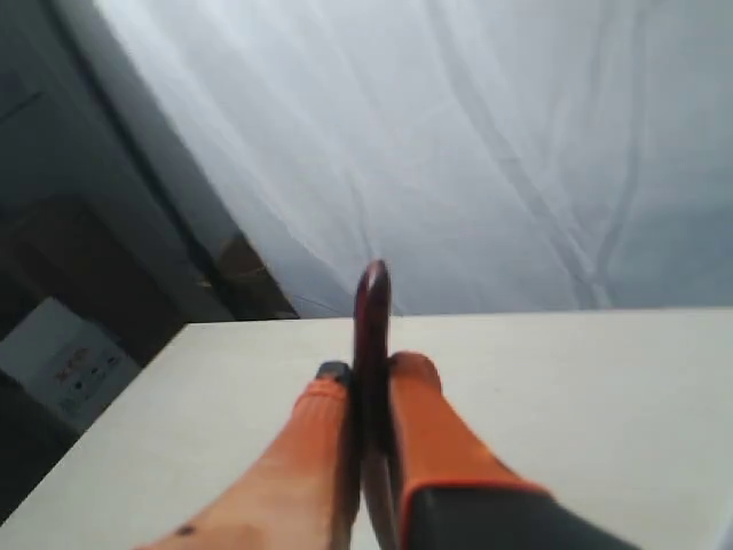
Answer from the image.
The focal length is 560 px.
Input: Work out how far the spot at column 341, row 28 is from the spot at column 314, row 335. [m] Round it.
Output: That's roughly 0.33 metres.
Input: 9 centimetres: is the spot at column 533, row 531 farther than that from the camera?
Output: no
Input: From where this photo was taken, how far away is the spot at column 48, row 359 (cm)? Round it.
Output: It's roughly 138 centimetres from the lens.
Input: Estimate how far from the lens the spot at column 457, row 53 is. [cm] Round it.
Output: About 51 centimetres.
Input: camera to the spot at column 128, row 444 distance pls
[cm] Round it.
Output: The depth is 65 centimetres.
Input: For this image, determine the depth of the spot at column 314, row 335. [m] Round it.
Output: Somewhere near 0.64 metres.
